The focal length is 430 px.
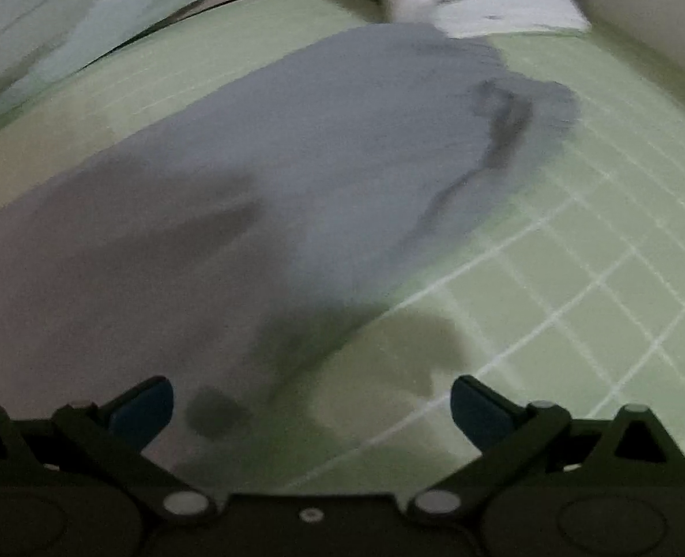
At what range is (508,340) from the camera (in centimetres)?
17.5

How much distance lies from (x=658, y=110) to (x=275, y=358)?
0.358 meters

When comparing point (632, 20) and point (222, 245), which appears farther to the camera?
point (632, 20)

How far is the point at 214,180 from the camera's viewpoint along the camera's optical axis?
239 millimetres

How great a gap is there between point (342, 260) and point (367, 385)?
63mm

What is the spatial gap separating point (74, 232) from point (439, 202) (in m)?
0.221

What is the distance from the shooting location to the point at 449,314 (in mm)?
185

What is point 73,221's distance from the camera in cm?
23.8

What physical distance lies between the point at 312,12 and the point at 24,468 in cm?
49.0

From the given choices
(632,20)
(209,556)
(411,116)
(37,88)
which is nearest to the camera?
(209,556)

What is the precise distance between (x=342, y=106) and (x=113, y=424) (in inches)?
9.05

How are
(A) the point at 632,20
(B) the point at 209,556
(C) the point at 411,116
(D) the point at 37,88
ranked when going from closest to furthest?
(B) the point at 209,556
(C) the point at 411,116
(A) the point at 632,20
(D) the point at 37,88

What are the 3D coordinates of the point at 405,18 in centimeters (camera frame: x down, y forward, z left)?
(-22.6, 32.0, -5.8)

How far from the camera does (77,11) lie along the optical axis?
0.349 meters

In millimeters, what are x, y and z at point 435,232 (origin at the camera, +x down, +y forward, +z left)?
(-23, 210, -47)

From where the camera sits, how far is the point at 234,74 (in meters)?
0.340

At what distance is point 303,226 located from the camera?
214 millimetres

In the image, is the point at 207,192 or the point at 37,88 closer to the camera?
the point at 207,192

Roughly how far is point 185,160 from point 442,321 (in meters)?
0.186

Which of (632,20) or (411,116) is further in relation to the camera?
(632,20)

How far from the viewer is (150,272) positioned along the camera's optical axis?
20.7cm

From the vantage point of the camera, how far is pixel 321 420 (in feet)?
0.533

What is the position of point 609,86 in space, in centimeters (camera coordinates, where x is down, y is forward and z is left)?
(-16.3, 28.9, -23.4)
